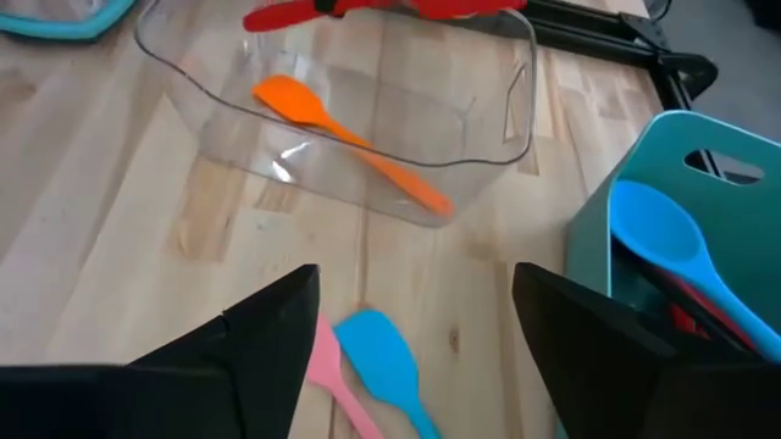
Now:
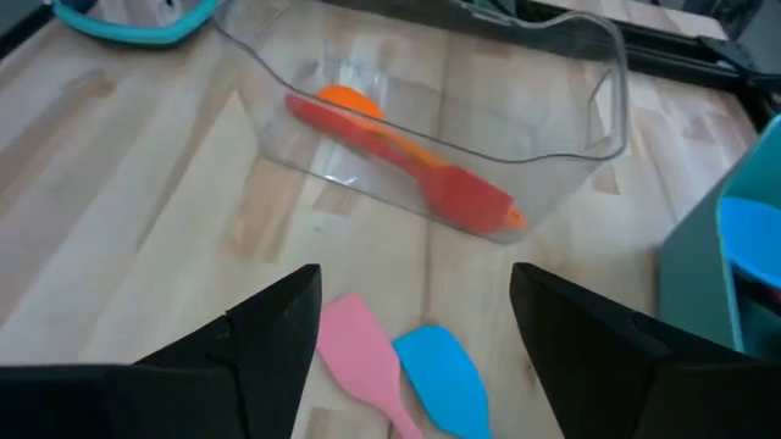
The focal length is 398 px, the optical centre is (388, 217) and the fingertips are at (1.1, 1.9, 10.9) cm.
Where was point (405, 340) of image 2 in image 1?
[345, 325]
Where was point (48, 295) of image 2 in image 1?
out of view
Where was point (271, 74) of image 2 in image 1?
[200, 90]
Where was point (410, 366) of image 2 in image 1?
[350, 348]
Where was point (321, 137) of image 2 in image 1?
[259, 134]
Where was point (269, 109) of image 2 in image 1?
[204, 111]
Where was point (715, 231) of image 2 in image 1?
[606, 213]
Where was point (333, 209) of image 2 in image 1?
[275, 206]
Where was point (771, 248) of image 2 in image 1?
[650, 226]
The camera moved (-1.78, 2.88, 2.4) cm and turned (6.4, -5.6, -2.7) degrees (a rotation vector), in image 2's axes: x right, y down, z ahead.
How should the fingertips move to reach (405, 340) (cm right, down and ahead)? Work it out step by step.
In image 1: (345, 325)
Lens distortion: small
Without the rotation = (345, 325) rotated by (-6.4, 5.6, 2.7) degrees = (377, 372)
Shift in y = 372 - 340 = 32 px
Pixels from centre = 372 - 217 = 155 px
Depth = (focal length * move down - pixels from centre * move ahead) / shift = (398 * 2.88 - 155 * 2.4) / 32 = (1146.24 - 372) / 32 = 774.24 / 32 = 24.2 cm
Right of the camera = (x - centre x) * depth / focal length = (405 - 388) * 24.2 / 398 = 1.0 cm
Down from the camera = (y - centre y) * depth / focal length = (340 - 217) * 24.2 / 398 = 7.5 cm
From the fingertips = (right, down, depth) - fingertips = (1.0, 7.5, 24.2) - (1.1, 1.9, 10.9) = (-0.1, 5.6, 13.3) cm
Would closing now pinch that exact spot? no
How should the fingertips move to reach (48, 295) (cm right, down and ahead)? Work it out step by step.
In image 1: out of view, so can't triangulate
Estimated depth: about 23.0 cm
Right of the camera: about -19.9 cm
Down from the camera: about 4.6 cm
From the fingertips = (right, down, depth) - fingertips = (-19.9, 4.6, 23.0) - (1.1, 1.9, 10.9) = (-21.0, 2.7, 12.1) cm
Would closing now pinch that exact spot? no
